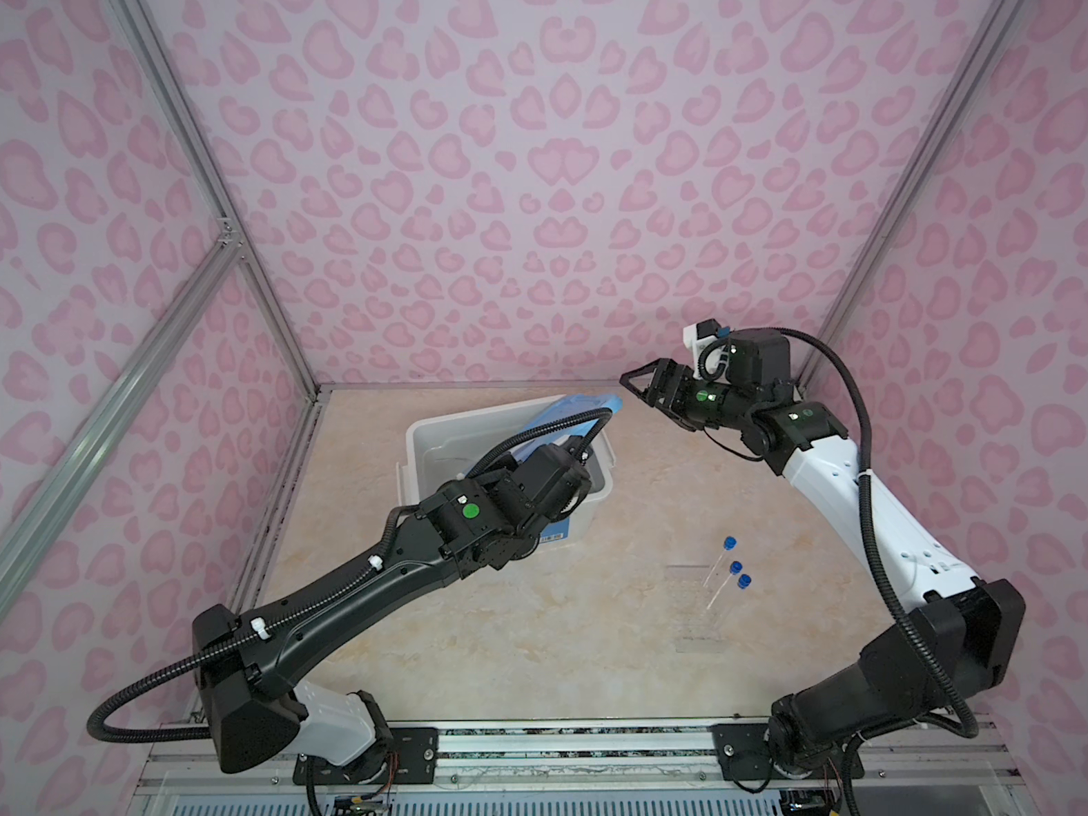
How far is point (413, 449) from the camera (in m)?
0.900
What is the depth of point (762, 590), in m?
0.914
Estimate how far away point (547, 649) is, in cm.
84.9
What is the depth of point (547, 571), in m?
0.933
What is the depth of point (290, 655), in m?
0.406
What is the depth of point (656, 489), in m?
1.048
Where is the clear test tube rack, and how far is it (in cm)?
(710, 634), 85.8 cm
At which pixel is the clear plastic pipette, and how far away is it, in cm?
(508, 581), 92.3 cm
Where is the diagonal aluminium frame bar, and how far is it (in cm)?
(157, 346), 73.7 cm
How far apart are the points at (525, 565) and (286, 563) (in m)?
0.442
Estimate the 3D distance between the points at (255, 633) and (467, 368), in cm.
88.5
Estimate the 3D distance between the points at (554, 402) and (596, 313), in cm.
27.7
